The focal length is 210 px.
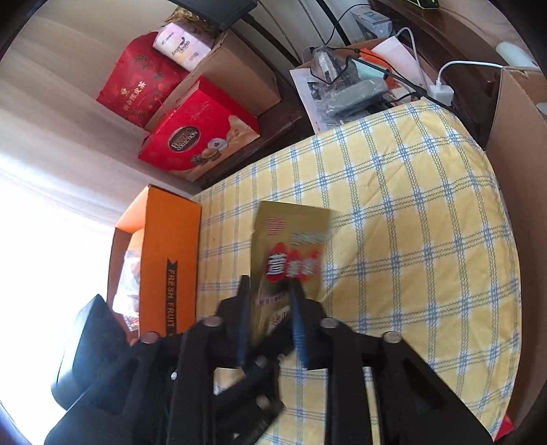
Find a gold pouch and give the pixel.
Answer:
(290,253)

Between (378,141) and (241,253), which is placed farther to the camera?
(241,253)

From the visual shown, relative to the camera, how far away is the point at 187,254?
0.910 feet

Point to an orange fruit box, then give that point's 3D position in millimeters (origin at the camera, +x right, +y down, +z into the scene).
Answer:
[170, 259], at (-126, 42, 249)

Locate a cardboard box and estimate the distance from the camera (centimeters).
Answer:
(239,78), 47.5 centimeters

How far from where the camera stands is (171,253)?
9.93 inches

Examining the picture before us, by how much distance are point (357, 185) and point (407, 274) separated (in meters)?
0.092

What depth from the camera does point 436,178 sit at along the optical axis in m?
0.133

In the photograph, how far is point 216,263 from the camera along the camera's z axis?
270 millimetres

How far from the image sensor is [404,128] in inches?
6.22

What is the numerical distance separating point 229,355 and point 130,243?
0.945ft

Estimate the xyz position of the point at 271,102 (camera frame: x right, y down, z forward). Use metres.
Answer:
(0.011, -0.386, 0.571)

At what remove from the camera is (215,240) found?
28.3cm

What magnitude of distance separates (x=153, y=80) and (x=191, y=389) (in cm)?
65.1

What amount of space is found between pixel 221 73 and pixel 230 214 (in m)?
0.439

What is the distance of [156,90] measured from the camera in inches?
17.45

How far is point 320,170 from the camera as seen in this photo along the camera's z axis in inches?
8.26

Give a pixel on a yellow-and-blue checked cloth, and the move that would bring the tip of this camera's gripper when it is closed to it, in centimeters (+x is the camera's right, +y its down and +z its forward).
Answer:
[410, 222], offset (11.5, -4.0, 1.4)

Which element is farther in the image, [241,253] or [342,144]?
[241,253]

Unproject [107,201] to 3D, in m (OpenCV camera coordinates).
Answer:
(-0.436, -0.070, 0.448)

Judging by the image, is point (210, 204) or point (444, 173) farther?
point (210, 204)
